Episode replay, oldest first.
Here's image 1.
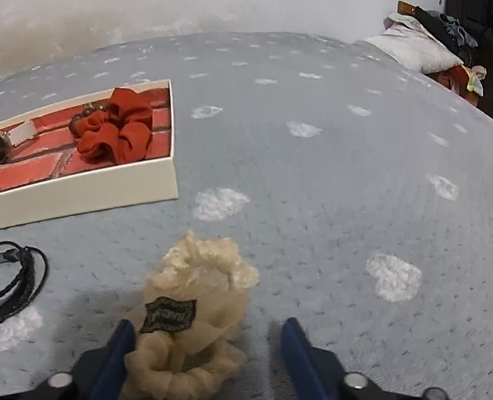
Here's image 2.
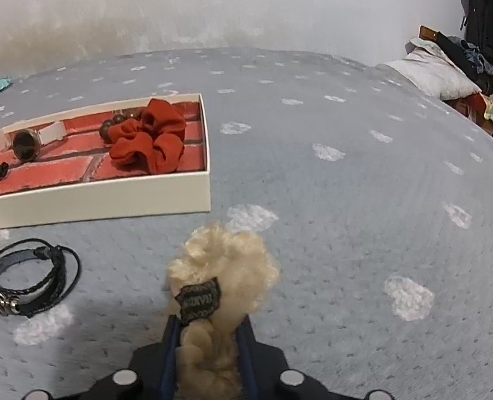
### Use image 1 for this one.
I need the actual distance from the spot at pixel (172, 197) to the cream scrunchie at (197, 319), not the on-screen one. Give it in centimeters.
11.9 centimetres

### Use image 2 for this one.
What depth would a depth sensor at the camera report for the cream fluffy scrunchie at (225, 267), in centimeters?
11.6 centimetres, roughly.

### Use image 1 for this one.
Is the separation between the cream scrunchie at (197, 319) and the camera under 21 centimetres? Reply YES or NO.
YES

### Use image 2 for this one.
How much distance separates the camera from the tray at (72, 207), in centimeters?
Looks like 19.6 centimetres.

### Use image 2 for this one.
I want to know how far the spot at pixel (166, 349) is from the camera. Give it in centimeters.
Around 8.1 centimetres.

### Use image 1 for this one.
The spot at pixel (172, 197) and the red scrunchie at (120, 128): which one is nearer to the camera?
The nearer one is the spot at pixel (172, 197).

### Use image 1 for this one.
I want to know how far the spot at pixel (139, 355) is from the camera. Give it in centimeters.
I'd estimate 8.6 centimetres.

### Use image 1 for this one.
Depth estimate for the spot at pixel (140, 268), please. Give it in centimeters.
Estimated at 15.4 centimetres.

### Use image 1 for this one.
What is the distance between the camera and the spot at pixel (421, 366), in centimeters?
10.8 centimetres from the camera.

